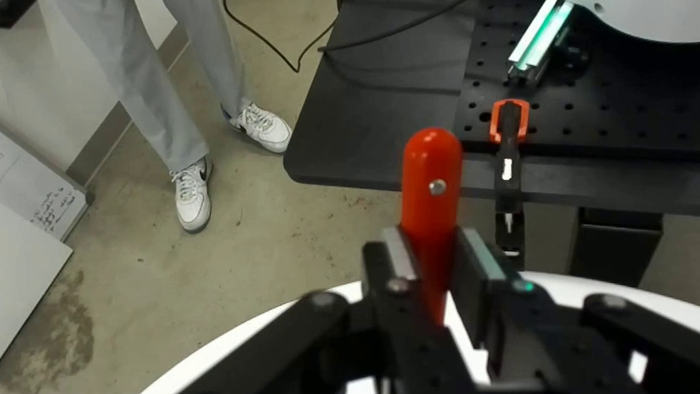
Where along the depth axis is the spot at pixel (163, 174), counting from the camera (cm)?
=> The spot at pixel (163, 174) sits about 175.0 centimetres away.
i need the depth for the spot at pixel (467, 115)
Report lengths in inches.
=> About 17.9 inches.
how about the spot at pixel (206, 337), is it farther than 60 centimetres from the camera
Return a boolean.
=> True
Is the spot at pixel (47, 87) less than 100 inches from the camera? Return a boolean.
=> True
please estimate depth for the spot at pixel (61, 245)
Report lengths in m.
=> It's 1.602 metres away.
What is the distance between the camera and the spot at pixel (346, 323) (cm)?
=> Depth: 11.6 centimetres.
